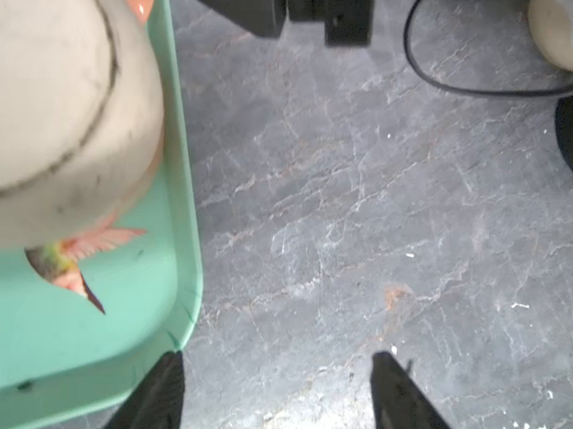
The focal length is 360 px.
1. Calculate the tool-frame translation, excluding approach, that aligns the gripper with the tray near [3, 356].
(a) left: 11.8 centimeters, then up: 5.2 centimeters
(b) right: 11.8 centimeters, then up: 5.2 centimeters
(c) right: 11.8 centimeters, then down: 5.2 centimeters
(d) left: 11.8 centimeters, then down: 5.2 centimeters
d
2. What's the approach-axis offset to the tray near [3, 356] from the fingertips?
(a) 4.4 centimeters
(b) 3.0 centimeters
a
